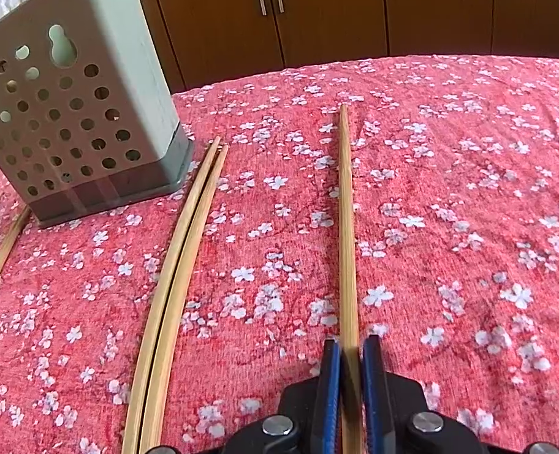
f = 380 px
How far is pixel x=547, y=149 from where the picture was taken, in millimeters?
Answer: 183 mm
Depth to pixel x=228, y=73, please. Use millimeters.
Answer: 1324 mm
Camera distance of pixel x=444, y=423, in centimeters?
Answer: 6.9 cm
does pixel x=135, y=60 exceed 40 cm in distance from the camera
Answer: No
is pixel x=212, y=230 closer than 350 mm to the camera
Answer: Yes
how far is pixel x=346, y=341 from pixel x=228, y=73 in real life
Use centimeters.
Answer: 136.1 cm
